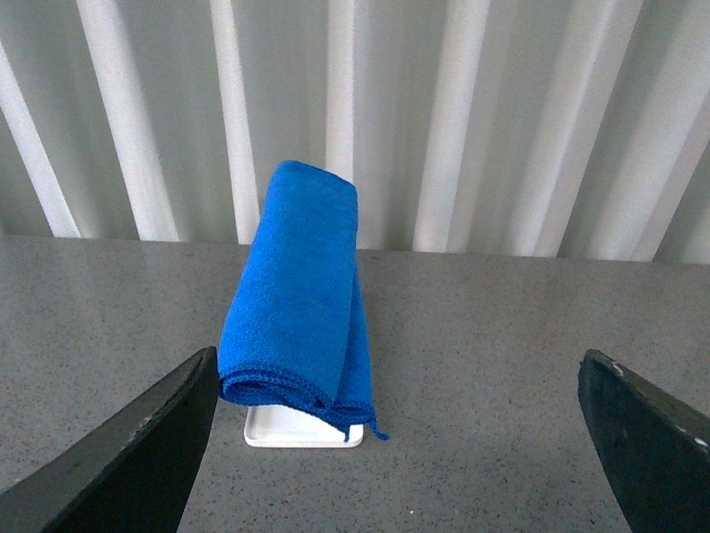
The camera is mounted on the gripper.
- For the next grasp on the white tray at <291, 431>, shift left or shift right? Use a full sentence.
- For alignment with the white tray at <291, 431>, the direction of travel is left.
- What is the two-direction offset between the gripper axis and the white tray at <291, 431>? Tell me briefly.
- Move the gripper 0.067 metres left and 0.259 metres down.
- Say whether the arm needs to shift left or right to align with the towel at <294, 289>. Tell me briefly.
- Measured against the claw, the towel at <294, 289> lies left.
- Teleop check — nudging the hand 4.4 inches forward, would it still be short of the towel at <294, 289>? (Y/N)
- Y
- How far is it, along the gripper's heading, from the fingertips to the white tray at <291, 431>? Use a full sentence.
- Measured along the approach axis, the fingertips are short of the white tray at <291, 431> by 0.202 metres.
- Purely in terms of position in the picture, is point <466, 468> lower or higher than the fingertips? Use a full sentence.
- Point <466, 468> is lower in the picture.
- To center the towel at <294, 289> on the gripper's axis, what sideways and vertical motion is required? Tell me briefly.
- It's 0.055 metres left and 0.115 metres down.
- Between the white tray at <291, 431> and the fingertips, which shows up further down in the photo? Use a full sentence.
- In the photo, the white tray at <291, 431> appears further down.
